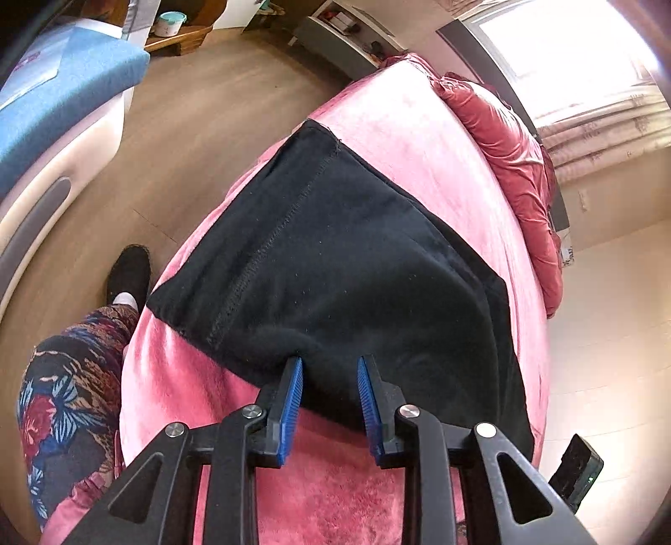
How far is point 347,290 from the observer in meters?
0.163

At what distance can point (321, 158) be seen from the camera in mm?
198

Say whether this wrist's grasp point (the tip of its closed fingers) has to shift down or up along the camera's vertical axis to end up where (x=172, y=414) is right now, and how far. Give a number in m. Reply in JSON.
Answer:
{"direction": "down", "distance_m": 0.027}

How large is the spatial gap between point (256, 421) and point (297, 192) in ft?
0.507

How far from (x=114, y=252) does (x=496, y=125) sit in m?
1.441

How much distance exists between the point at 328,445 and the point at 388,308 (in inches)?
4.08

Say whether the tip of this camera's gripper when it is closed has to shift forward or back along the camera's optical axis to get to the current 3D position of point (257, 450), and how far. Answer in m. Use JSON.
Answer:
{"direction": "back", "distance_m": 0.068}

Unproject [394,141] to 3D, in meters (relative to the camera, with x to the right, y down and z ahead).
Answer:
(0.091, -0.219, 0.319)

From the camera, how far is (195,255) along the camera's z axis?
12.8 cm

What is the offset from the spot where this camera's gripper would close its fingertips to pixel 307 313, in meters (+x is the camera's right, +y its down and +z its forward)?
(-0.014, -0.023, 0.017)

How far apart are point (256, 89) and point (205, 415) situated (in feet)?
3.957

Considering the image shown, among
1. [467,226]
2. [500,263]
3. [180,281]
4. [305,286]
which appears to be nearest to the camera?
[180,281]

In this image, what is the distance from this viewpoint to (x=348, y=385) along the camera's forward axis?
0.451ft

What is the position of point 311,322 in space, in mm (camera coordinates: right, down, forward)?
(-12, 17, 147)

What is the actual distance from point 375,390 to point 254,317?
77mm

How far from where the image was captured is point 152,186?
0.526 metres

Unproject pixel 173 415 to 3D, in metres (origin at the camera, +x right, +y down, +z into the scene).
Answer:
(-0.080, 0.062, 0.101)

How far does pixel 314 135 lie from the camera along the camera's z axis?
20.4cm

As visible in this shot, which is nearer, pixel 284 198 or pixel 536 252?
pixel 284 198

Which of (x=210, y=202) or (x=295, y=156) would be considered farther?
(x=210, y=202)

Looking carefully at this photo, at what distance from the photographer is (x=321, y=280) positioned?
15.8 centimetres

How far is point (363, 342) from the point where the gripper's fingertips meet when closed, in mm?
39

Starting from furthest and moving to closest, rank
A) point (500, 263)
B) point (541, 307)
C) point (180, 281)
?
point (541, 307) > point (500, 263) > point (180, 281)

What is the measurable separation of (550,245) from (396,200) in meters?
1.512

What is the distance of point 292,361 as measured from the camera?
11.6 centimetres

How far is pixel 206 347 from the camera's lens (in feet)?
0.395

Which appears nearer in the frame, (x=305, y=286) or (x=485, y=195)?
(x=305, y=286)
